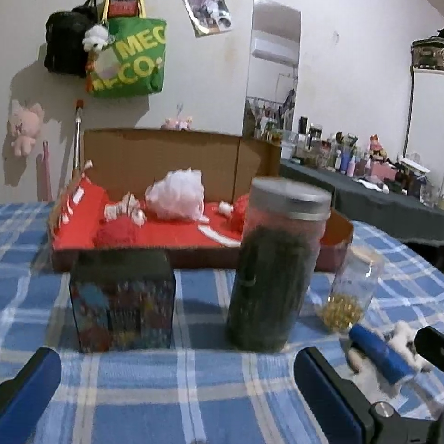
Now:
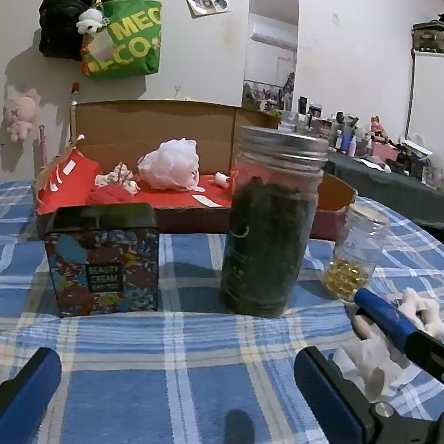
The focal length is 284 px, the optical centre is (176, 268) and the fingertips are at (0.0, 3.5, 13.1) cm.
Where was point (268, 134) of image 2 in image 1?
[274, 193]
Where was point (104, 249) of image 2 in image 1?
[125, 296]
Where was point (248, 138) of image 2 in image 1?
[255, 195]
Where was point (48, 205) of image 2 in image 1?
[62, 239]
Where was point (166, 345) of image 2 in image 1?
[179, 381]
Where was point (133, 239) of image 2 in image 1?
[152, 288]
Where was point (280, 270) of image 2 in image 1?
[282, 311]
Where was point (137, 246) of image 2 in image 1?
[155, 293]
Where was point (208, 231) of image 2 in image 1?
[215, 266]
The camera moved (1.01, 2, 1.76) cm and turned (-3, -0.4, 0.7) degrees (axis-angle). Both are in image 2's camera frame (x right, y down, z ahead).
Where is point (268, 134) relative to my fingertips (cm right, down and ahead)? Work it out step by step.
In image 1: (274, 193)
Lens distortion: too large to triangulate
Estimated depth ~ 13.7 cm
Right of the camera ~ 5.0 cm
Down from the camera ~ -7.3 cm
Offset = (right, down, depth) - fingertips = (5.0, -7.3, 13.7) - (0.0, 3.5, 13.1) = (5.0, -10.8, 0.6) cm
Between the fingers? no
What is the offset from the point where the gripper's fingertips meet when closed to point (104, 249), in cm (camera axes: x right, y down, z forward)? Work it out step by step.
In image 1: (125, 296)
Lens distortion: small
Without the rotation = (125, 296) rotated by (3, 0.4, -0.7) degrees = (127, 282)
Disparity in y = 282 - 249 = 33 px
Pixels from centre = 282 - 268 = 14 px
Depth = (focal length * move down - pixels from centre * move ahead) / disparity = (284 * 2 - 14 * 1.76) / 33 = (568 - 24.64) / 33 = 543.36 / 33 = 16.5 cm
Right of the camera ~ -4.3 cm
Down from the camera ~ -1.2 cm
Offset = (right, down, depth) - fingertips = (-4.3, -1.2, 16.5) - (0.0, 3.5, 13.1) = (-4.3, -4.7, 3.4) cm
Between the fingers? no
